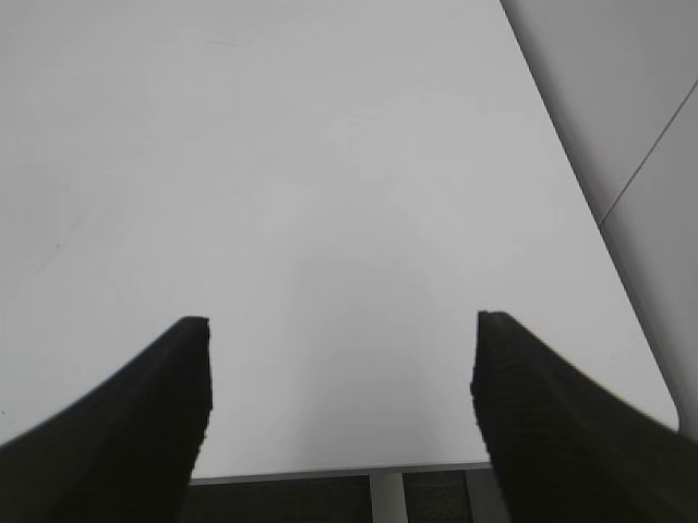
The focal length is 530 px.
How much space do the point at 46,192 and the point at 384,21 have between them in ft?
1.324

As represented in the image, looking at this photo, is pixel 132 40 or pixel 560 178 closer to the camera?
pixel 560 178

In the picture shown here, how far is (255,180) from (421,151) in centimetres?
15.7

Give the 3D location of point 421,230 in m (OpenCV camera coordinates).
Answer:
(0.059, -0.009, 0.452)

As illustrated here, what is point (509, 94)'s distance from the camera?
1.849 ft

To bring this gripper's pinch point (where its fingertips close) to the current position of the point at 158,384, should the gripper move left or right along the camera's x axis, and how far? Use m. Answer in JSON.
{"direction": "left", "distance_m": 0.031}

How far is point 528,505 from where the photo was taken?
0.093 metres

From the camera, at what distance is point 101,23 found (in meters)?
0.586

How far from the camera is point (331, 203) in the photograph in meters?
0.464

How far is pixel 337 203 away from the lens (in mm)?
464

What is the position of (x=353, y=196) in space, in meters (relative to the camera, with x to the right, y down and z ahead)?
(0.002, -0.040, 0.469)

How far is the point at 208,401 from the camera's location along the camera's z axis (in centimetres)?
11.6

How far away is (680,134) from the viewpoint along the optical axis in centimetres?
39.0

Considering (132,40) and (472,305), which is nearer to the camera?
(472,305)

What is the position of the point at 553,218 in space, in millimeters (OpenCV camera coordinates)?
(176, -20, 467)

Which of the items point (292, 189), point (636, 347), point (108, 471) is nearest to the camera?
point (108, 471)

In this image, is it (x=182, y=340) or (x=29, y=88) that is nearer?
(x=182, y=340)

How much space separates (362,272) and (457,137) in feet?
0.604

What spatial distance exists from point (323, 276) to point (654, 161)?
0.272 meters

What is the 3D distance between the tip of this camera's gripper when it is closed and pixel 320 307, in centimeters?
28.5

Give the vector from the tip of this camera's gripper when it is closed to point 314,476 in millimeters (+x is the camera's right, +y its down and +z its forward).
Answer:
(-22, 126, 226)

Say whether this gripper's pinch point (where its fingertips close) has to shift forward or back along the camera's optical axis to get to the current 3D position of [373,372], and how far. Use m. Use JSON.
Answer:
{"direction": "forward", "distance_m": 0.256}

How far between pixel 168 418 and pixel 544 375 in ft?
0.211

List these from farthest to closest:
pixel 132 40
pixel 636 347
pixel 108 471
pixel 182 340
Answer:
pixel 132 40
pixel 636 347
pixel 182 340
pixel 108 471

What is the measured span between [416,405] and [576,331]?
13.8 centimetres

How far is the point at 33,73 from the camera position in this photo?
0.533m

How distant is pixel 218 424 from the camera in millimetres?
351
